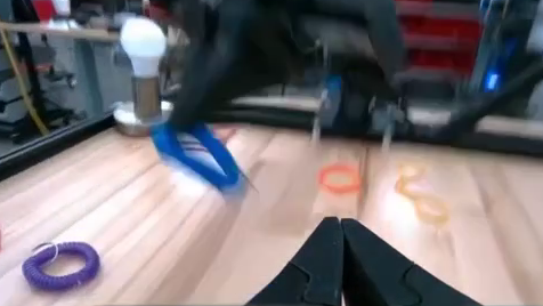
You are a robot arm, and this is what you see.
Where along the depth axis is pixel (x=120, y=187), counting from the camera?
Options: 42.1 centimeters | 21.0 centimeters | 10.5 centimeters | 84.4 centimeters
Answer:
42.1 centimeters
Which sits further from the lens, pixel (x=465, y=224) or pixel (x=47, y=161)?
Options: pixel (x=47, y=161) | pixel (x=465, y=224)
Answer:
pixel (x=47, y=161)
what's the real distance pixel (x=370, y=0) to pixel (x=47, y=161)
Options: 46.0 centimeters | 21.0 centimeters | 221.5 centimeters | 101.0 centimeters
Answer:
46.0 centimeters
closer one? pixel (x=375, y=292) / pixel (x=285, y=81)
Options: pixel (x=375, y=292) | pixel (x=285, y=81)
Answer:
pixel (x=375, y=292)
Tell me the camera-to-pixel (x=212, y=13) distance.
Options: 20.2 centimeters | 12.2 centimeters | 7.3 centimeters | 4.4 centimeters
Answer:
20.2 centimeters
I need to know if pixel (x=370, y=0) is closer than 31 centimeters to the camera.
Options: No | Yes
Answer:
Yes
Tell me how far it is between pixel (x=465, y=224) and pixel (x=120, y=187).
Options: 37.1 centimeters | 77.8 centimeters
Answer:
37.1 centimeters
